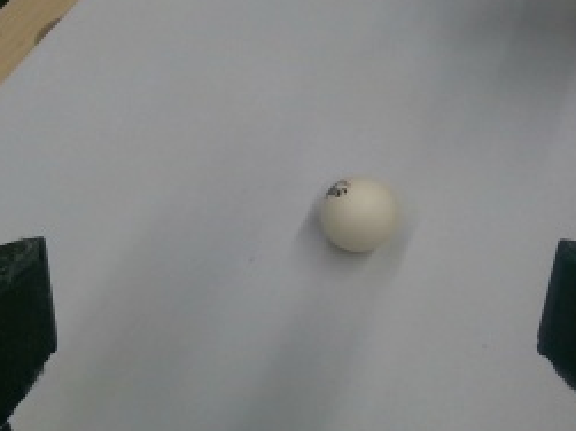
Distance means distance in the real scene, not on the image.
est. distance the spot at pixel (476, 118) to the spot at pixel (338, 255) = 13.0 cm
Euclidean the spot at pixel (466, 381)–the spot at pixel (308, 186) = 13.4 cm
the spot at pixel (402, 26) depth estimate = 36.8 cm
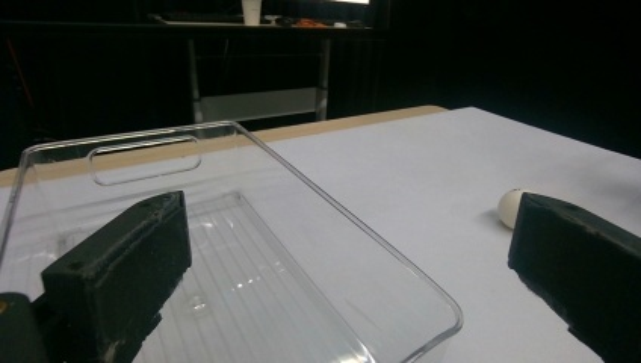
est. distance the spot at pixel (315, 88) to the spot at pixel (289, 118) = 24.9 cm
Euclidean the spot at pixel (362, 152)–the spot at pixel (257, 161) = 21.4 cm
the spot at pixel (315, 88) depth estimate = 203.5 cm
